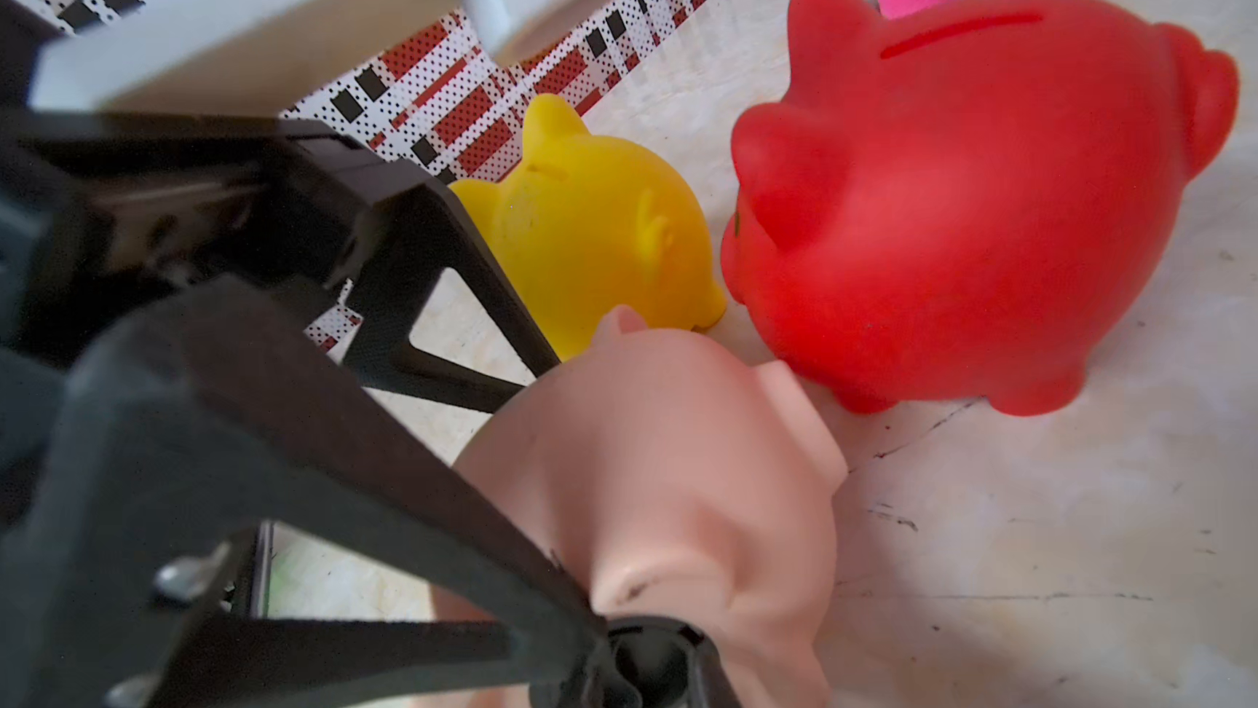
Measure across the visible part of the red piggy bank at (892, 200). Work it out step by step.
Real size: about 10.3 cm
Edge pixels: (738, 198), (1178, 205)
Apparent size = sqrt((1178 - 738)^2 + (205 - 198)^2) = 440 px
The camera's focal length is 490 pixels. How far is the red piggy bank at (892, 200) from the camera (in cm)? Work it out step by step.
Distance = focal length * real size / apparent size = 490 * 10.3 / 440 = 11.5 cm
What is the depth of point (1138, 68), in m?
0.105
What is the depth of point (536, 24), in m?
0.082
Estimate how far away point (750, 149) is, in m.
0.119
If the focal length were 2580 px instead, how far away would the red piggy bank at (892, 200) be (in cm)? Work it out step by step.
Distance = focal length * real size / apparent size = 2580 * 10.3 / 440 = 60.4 cm
